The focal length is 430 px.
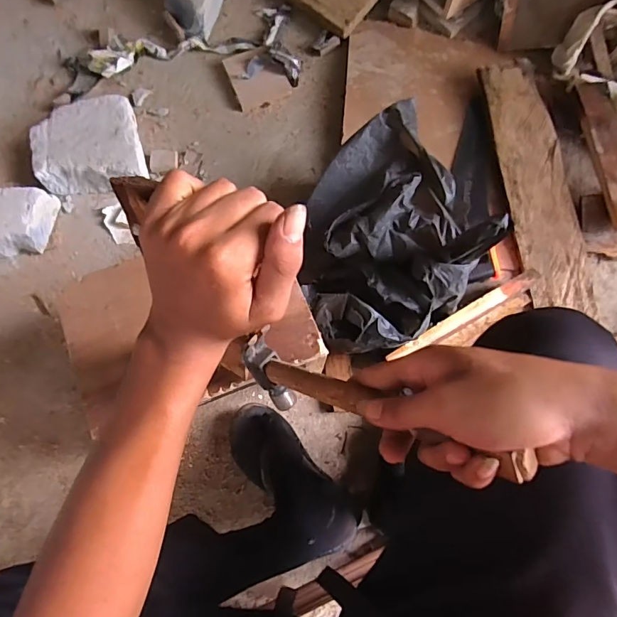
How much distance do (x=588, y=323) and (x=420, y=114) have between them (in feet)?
2.269

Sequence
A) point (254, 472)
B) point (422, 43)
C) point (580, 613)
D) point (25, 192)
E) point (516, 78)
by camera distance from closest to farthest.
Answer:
point (580, 613), point (254, 472), point (25, 192), point (516, 78), point (422, 43)

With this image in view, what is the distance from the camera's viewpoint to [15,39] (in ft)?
3.291

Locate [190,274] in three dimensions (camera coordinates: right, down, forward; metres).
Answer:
(-0.064, -0.017, 0.234)

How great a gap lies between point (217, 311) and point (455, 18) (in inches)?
41.58

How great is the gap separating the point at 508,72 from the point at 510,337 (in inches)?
29.79

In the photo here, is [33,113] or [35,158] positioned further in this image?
[33,113]

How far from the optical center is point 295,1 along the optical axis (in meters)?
1.013

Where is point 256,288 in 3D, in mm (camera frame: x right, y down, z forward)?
(-30, -9, 248)

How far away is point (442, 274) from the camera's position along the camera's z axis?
0.657 m

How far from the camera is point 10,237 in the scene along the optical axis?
788mm

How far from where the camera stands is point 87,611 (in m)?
0.236

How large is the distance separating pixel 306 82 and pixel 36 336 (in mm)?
756

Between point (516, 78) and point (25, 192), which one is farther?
point (516, 78)

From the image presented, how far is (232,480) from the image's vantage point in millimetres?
719

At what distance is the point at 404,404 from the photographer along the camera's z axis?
0.255 m

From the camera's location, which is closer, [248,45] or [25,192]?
[25,192]

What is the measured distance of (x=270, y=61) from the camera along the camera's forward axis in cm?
94.8

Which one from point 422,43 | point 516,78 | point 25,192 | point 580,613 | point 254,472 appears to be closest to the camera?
point 580,613

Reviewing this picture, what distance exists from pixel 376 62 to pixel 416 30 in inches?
6.95

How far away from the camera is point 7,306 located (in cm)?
80.4

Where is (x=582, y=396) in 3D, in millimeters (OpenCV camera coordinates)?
(129, 43, 205)

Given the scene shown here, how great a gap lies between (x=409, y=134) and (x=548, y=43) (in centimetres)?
47.0
